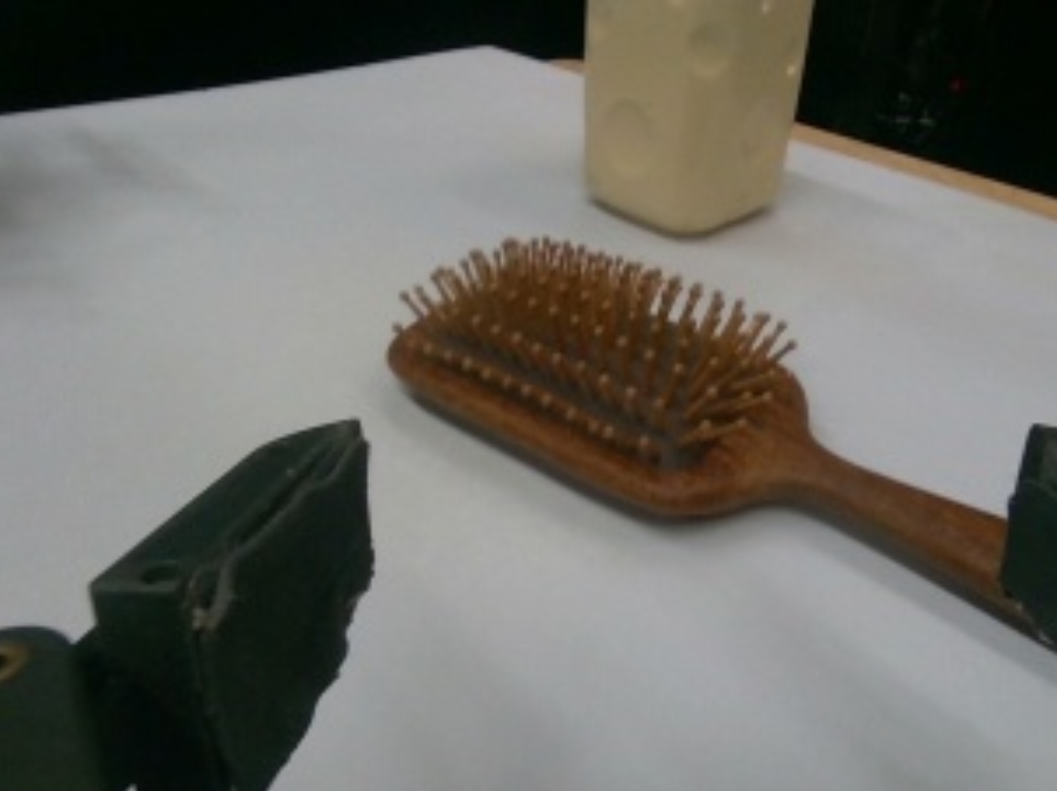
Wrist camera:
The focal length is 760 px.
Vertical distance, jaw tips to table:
7.7 centimetres
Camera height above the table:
15.0 centimetres
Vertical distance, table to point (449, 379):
1.7 centimetres
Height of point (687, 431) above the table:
2.2 centimetres
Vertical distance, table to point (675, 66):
7.6 centimetres
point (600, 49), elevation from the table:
7.6 centimetres
